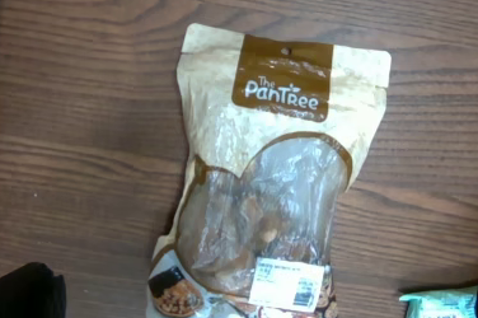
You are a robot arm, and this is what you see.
How far am I from the brown snack bag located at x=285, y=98, measured at the fingertips? No need to be exact. -> ~0.21 m
Sideways, where's the white barcode label located at x=287, y=281 compared to the fingertips? No need to be exact. -> right 0.02 m
Suppose you drive the end effector forward by 0.07 m. Would you still come up short of the white barcode label located at x=287, y=281? -> yes
